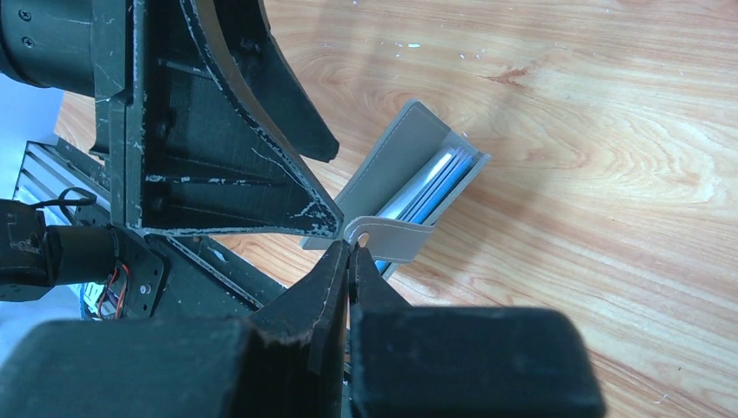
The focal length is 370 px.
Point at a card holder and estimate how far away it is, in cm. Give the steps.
Location: (419, 135)
Opposite edges: (364, 161), (438, 217)
Size in the image = √((438 - 364)² + (217 - 161)²) = 93 px
Actual size ≈ 4.7 cm
Depth = focal length · actual size / size in the image = 370 · 4.7 / 93 = 18.7 cm
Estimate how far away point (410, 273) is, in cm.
25.8
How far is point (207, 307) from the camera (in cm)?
35.4
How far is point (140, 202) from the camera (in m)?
0.129
